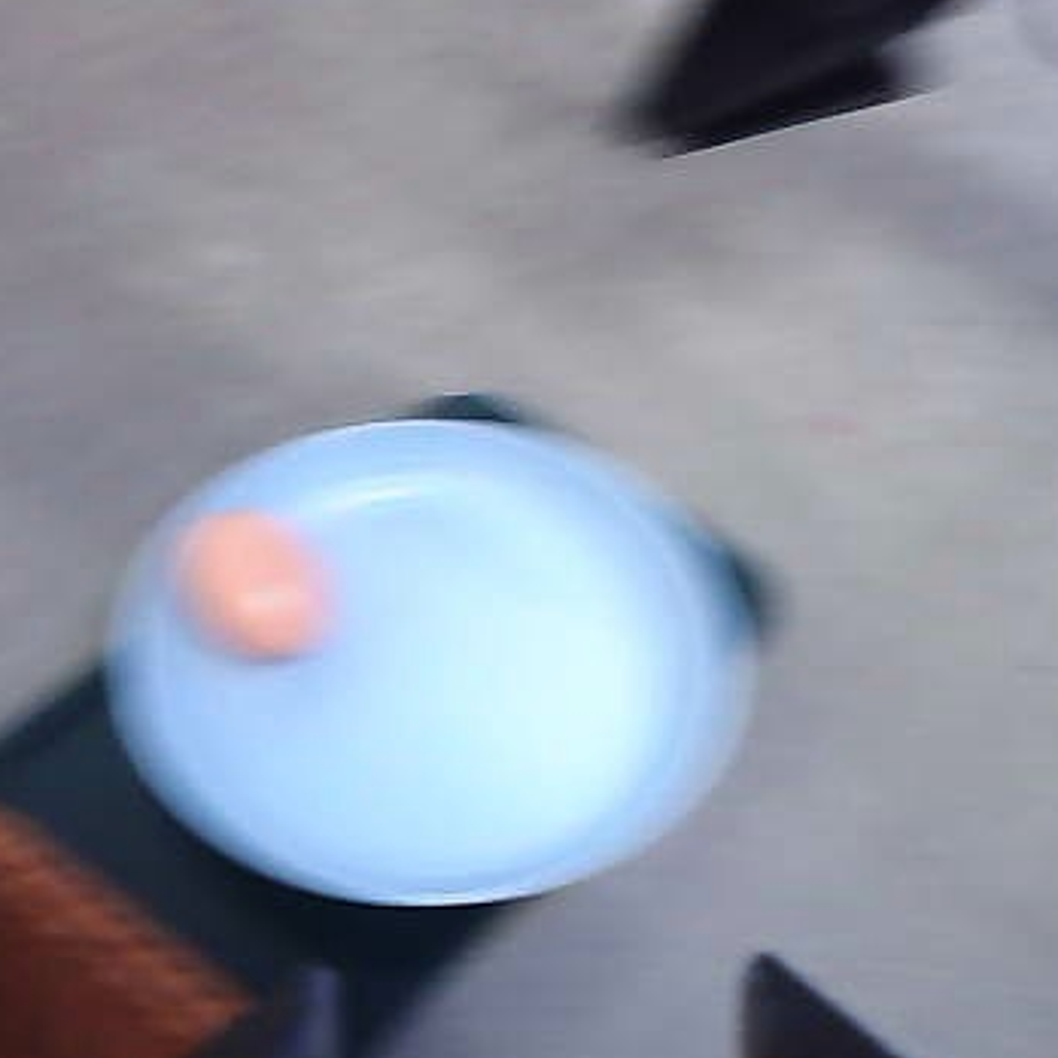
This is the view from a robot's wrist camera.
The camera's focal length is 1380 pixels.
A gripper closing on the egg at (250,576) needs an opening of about 2.0 inches.
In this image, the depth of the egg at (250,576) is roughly 18.2 inches.
